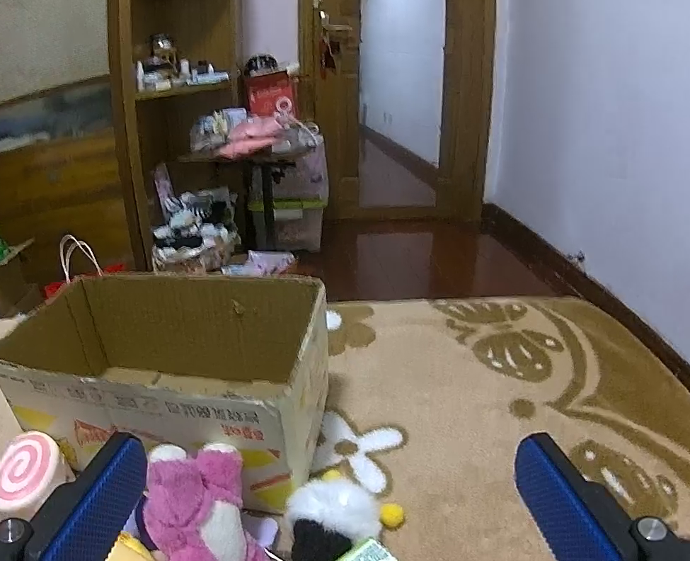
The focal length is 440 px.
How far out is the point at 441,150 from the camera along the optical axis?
80.62 inches

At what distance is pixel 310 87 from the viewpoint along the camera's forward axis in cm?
179.3

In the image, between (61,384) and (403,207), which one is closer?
(61,384)

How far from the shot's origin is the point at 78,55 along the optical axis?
1.066m

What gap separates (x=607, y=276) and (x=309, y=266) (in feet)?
3.646

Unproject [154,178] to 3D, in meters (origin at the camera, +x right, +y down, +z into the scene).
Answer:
(-0.655, -0.363, 1.387)

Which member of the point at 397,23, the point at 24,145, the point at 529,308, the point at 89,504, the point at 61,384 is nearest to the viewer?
the point at 89,504

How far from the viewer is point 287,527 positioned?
0.796 ft

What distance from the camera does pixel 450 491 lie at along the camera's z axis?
0.920ft

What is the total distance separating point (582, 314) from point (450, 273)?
1.174 meters

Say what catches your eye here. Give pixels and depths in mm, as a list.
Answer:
- pink swirl-roll cushion (23, 472): 226 mm
- blanket (545, 406): 346 mm
- open cardboard box (164, 364): 402 mm
- white-and-black plush (329, 516): 230 mm
- pink plush (210, 537): 190 mm

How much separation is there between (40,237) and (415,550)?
1.664 metres

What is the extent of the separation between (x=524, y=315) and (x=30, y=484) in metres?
0.526

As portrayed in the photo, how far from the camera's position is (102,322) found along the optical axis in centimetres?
38.7

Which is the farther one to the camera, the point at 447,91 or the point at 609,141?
the point at 447,91

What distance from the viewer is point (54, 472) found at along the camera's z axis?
238 mm

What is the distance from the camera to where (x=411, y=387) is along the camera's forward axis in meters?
0.389

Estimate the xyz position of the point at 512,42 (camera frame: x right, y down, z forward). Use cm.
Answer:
(79.6, -114.4, 175.1)
